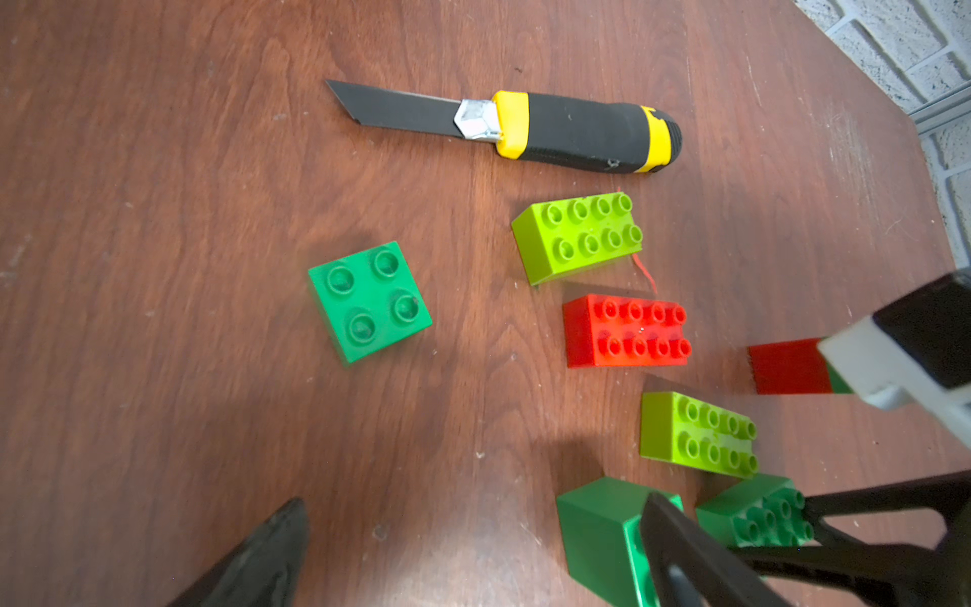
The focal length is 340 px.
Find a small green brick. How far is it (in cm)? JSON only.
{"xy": [693, 433], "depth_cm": 17.0}
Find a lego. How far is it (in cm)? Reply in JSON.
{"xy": [372, 306], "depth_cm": 11.4}
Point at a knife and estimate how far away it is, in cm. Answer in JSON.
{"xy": [578, 133], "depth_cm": 17.9}
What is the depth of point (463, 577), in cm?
12.8
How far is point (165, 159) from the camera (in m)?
0.11
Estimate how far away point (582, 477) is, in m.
0.16
